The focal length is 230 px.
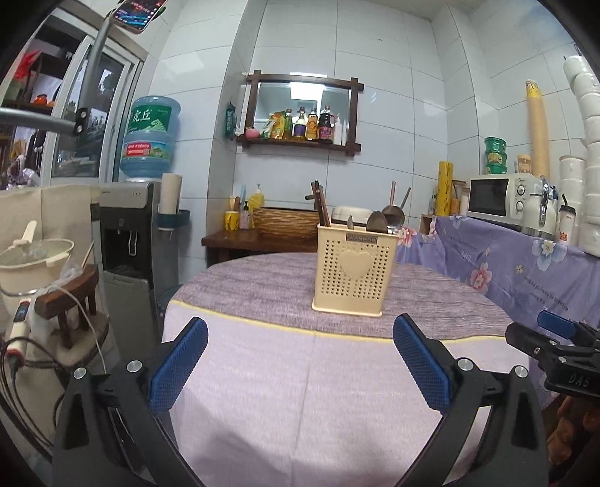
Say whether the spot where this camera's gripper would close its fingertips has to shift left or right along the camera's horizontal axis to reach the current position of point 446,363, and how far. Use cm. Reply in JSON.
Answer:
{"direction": "right", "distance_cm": 5.3}

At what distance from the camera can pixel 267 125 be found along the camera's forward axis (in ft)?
4.08

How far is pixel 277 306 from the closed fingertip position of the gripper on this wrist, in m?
0.30

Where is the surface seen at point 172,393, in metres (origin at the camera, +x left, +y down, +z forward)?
(0.048, 0.053, 0.064)

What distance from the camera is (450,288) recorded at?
55.3cm

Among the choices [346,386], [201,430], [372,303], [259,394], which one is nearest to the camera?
[201,430]

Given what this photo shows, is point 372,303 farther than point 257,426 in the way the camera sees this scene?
Yes

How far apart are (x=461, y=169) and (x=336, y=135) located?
0.87 metres

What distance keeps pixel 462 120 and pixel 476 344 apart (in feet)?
5.09

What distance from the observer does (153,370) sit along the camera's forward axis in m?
0.06

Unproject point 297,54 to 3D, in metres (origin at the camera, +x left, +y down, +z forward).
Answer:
(0.020, -1.397, 1.185)

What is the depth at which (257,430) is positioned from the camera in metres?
0.16

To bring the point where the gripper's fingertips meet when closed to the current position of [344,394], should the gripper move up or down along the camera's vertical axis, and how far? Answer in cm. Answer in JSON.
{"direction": "down", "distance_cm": 12.2}

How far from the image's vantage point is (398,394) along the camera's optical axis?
0.680 ft

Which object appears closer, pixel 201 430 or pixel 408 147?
pixel 201 430

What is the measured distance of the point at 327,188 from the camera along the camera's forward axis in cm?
140.5

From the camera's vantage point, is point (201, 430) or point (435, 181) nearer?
point (201, 430)

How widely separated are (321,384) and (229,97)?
1.34 meters

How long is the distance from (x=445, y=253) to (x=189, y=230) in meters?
1.36

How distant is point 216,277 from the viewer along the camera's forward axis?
52.8cm

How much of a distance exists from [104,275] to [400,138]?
6.253 feet

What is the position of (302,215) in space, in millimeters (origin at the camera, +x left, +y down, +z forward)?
(-8, -160, 1017)

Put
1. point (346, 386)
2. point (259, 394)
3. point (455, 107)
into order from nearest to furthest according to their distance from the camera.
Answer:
point (259, 394) < point (346, 386) < point (455, 107)

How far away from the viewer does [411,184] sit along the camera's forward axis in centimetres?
139.1

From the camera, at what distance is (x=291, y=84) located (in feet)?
4.09

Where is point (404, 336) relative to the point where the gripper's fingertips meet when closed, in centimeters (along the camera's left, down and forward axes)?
(-4.8, 0.4, -3.7)

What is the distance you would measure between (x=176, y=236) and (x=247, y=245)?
0.40 metres
